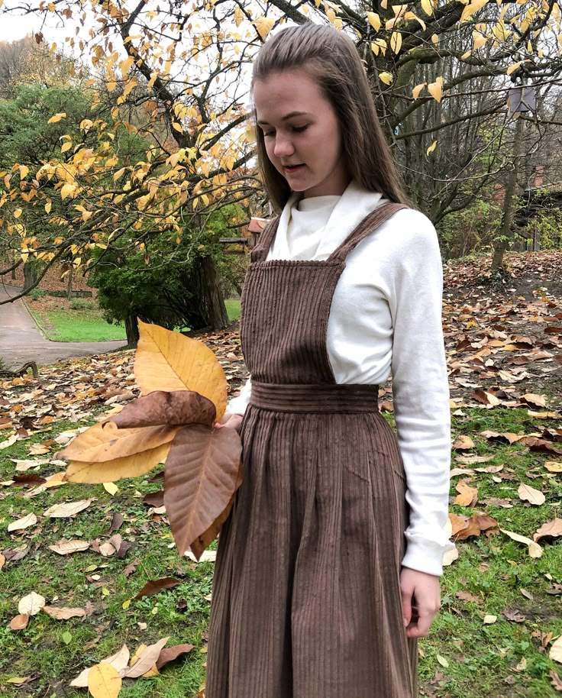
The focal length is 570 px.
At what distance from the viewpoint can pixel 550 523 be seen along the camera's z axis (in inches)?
91.1

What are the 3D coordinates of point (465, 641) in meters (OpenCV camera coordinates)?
(0.62, 0.98, 1.89)

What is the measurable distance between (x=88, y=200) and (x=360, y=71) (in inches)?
149

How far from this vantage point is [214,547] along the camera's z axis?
8.02ft

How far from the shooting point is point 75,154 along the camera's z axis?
4203mm

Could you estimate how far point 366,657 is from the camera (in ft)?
3.42

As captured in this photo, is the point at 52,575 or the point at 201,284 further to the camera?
the point at 201,284

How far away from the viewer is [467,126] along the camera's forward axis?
10.1 metres

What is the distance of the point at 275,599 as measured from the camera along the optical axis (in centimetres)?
108

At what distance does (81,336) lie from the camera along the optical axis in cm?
1950

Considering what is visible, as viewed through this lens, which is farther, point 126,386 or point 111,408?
point 126,386

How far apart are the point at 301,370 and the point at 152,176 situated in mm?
4279

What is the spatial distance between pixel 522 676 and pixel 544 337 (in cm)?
356

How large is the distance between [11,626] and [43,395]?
3.72 meters

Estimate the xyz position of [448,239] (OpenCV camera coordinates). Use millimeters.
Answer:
(4473, -2925, 15094)

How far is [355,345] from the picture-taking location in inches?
44.0

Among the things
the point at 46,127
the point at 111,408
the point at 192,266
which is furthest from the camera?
the point at 46,127

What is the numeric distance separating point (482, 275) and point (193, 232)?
4.59 metres

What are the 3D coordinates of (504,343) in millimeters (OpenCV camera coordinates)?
(1837, -47, 4652)

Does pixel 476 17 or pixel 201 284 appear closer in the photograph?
pixel 476 17

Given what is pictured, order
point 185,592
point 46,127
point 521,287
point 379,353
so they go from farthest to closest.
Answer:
point 46,127
point 521,287
point 185,592
point 379,353

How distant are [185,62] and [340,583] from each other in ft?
13.7

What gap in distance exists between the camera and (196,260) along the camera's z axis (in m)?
10.4
